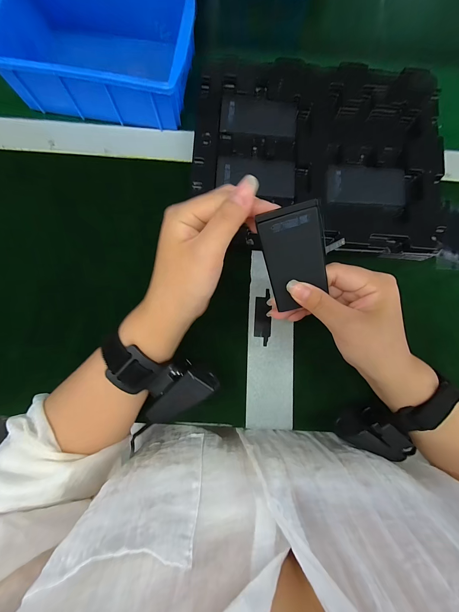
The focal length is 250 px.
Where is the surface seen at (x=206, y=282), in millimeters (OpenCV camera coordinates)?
(-17, -17, 184)

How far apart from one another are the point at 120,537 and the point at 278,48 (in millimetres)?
612

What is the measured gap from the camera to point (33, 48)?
0.306m

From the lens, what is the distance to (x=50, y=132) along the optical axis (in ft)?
1.027

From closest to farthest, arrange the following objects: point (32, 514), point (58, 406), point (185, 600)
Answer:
point (185, 600)
point (32, 514)
point (58, 406)

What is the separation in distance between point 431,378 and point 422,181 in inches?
8.45

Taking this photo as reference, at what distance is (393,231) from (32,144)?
43.6cm

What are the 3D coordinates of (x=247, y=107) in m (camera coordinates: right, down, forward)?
(0.020, -0.231, 0.297)

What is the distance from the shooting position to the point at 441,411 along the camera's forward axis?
0.699 feet

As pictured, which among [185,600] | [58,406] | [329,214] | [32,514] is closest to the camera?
[185,600]

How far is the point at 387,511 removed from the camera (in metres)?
0.183

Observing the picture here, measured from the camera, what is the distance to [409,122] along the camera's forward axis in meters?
0.293

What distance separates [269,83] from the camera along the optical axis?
11.82 inches

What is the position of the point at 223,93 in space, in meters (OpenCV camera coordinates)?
(-0.007, -0.247, 0.296)

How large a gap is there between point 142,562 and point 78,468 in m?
0.086

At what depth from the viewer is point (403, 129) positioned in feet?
0.962

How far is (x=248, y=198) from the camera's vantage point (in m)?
0.167

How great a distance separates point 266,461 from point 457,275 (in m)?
0.301

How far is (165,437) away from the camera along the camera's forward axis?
281 millimetres

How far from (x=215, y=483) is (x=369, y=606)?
0.357ft

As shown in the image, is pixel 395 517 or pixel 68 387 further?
pixel 68 387

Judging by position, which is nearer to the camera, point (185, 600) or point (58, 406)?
point (185, 600)

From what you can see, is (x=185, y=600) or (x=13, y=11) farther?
(x=13, y=11)
